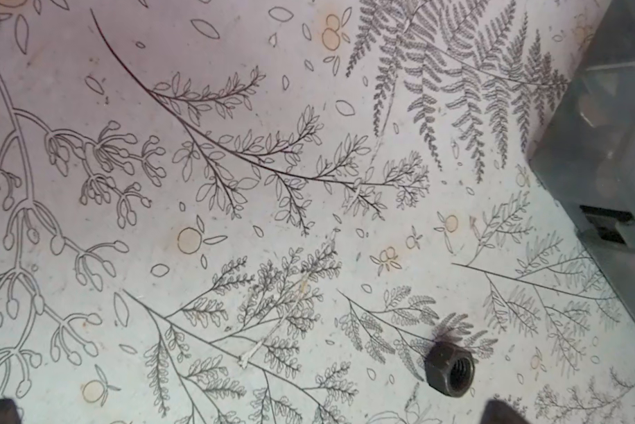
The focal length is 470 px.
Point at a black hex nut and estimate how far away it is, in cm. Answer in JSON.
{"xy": [448, 361], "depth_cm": 21.6}
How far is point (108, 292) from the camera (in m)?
0.155
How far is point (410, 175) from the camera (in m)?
0.215
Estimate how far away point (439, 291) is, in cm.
22.7
